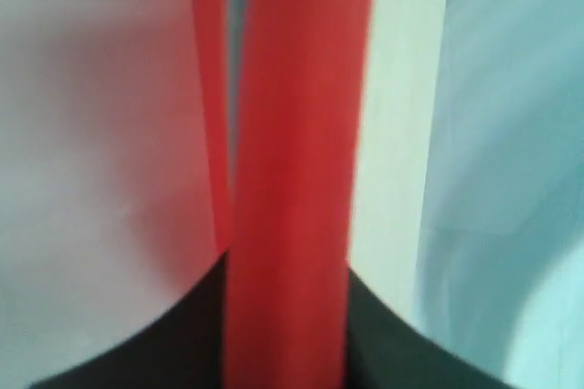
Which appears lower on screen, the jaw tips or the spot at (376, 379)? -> the spot at (376, 379)
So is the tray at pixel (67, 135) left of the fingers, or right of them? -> left
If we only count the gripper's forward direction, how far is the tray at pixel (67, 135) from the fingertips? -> 21 millimetres
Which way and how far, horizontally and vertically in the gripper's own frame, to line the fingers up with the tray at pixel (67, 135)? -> 55 millimetres left, 33 millimetres up
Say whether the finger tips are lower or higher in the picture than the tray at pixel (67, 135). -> lower
